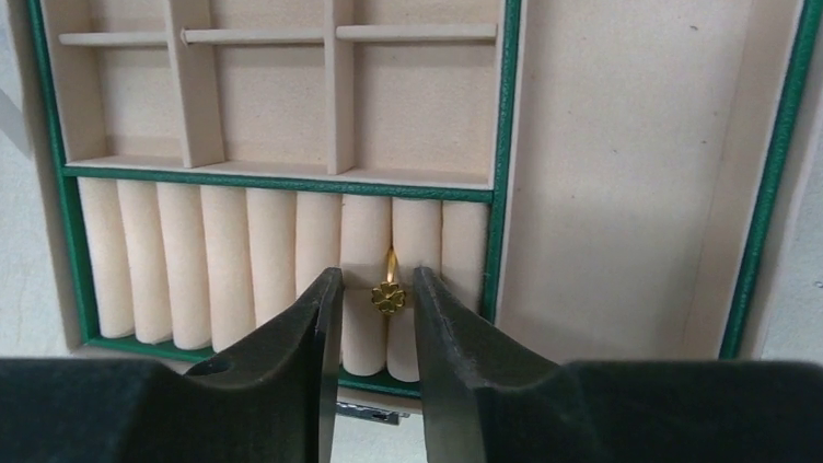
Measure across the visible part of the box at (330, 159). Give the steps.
Actual size ≈ 21.8 cm
Edge pixels: (36, 159), (784, 159)
Size in the image = 784 - 36 = 748 px
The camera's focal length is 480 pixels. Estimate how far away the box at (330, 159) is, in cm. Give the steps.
Distance from the camera = focal length × actual size / size in the image = 480 × 21.8 / 748 = 14.0 cm
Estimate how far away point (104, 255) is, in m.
0.17
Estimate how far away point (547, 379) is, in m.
0.04
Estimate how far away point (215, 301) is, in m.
0.17
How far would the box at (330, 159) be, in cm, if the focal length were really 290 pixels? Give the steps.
Distance from the camera = focal length × actual size / size in the image = 290 × 21.8 / 748 = 8.5 cm
